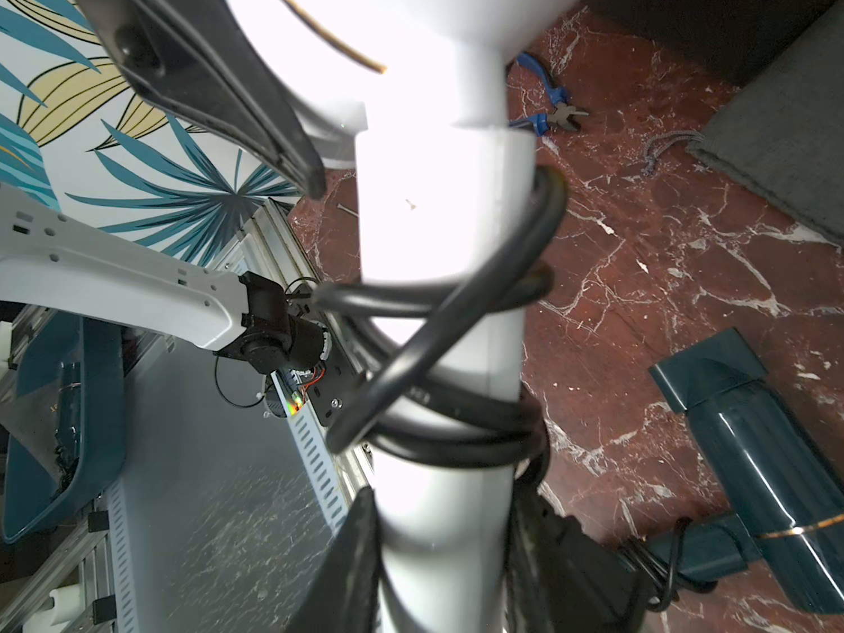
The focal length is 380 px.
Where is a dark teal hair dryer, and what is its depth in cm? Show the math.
Pixel: (797, 523)
Opposite edges: (678, 554), (820, 452)
Size in pixels = √((820 − 678)² + (554 − 452)²) = 175 px
Actual size ≈ 11.0 cm
Distance = focal length × actual size ÷ size in pixels = 380 × 11.0 ÷ 175 = 23.9 cm
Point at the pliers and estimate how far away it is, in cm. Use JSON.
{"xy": [538, 122], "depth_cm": 45.5}
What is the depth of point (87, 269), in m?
0.275
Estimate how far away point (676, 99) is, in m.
0.404
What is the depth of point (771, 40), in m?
0.346
